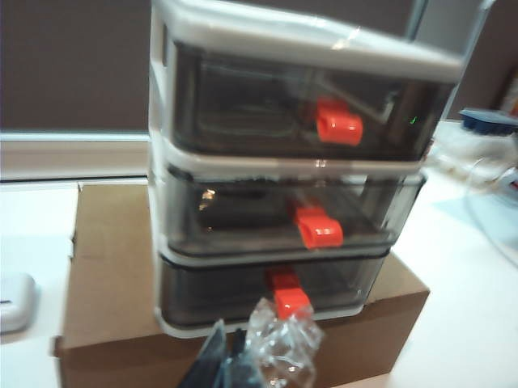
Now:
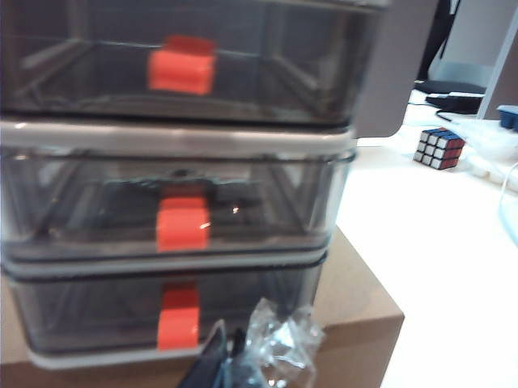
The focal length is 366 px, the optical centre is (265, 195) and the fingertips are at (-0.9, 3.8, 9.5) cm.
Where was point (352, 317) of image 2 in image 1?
[392, 293]
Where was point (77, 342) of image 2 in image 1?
[205, 316]
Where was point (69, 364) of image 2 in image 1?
[197, 334]
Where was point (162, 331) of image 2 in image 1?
[277, 304]
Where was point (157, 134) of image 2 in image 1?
[306, 167]
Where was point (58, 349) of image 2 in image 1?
[193, 322]
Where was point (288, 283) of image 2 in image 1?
[349, 270]
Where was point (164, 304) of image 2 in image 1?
[275, 285]
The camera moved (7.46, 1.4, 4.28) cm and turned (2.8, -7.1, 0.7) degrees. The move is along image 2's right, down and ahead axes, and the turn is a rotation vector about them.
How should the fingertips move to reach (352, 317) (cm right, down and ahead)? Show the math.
Match in image 1: (392, 293)
Lens distortion: small
With the camera's turn undone = (392, 293) rotated by (-2.8, 7.1, -0.7) degrees = (449, 316)
Parallax in x = 449 - 352 = 97 px
Pixels from centre = 449 - 265 = 184 px
Depth = (focal length · move right - pixels from centre · move ahead) / parallax = (366 · 7.46 - 184 · 4.28) / 97 = (2730.36 - 787.52) / 97 = 1942.84 / 97 = 20.0 cm
Right of the camera = (x - centre x) · depth / focal length = (352 - 265) · 20.0 / 366 = 4.8 cm
Down from the camera = (y - centre y) · depth / focal length = (317 - 195) · 20.0 / 366 = 6.7 cm
Offset = (right, down, depth) - fingertips = (4.8, 6.7, 20.0) - (-0.9, 3.8, 9.5) = (5.7, 2.9, 10.5) cm
Between the fingers? no
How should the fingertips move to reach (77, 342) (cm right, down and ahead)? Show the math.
Match in image 1: (205, 316)
Lens distortion: small
With the camera's turn undone = (205, 316) rotated by (-2.8, 7.1, -0.7) degrees = (252, 335)
Parallax in x = 252 - 77 = 175 px
Pixels from centre = 252 - 265 = -13 px
Depth = (focal length · move right - pixels from centre · move ahead) / parallax = (366 · 7.46 - (-13) · 4.28) / 175 = (2730.36 - (-55.64)) / 175 = 2786 / 175 = 15.9 cm
Right of the camera = (x - centre x) · depth / focal length = (77 - 265) · 15.9 / 366 = -8.2 cm
Down from the camera = (y - centre y) · depth / focal length = (342 - 195) · 15.9 / 366 = 6.4 cm
Offset = (right, down, depth) - fingertips = (-8.2, 6.4, 15.9) - (-0.9, 3.8, 9.5) = (-7.3, 2.6, 6.4) cm
Between the fingers? no
